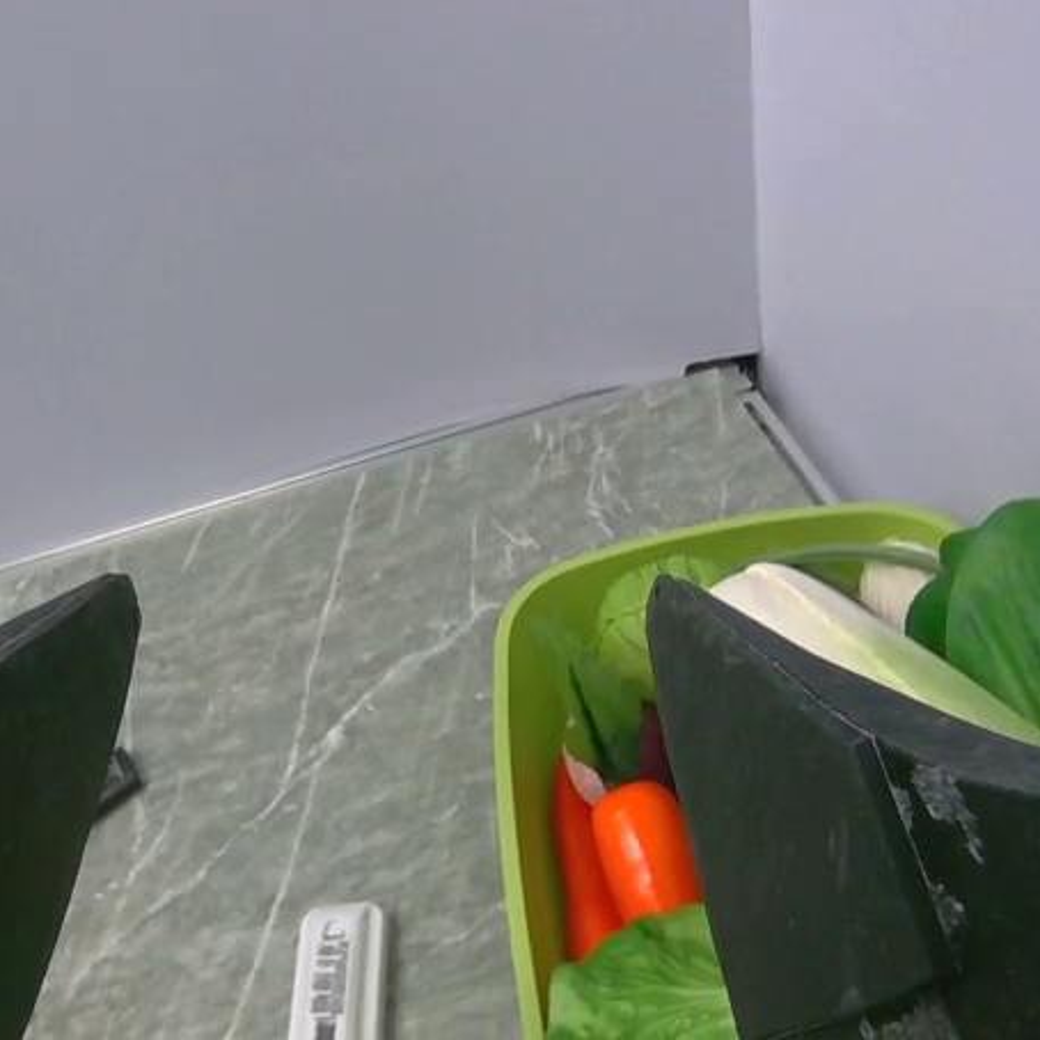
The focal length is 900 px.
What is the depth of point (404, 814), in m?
0.551
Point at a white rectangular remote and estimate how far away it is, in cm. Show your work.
Pixel: (337, 1004)
Edges: (297, 969), (384, 974)
Size in pixels = sqrt((384 - 297)^2 + (974 - 969)^2) = 87 px
Real size ≈ 4.8 cm
Distance = focal length * real size / size in pixels = 900 * 4.8 / 87 = 49.7 cm
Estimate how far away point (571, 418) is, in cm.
79.2
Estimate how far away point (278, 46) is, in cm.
61.1
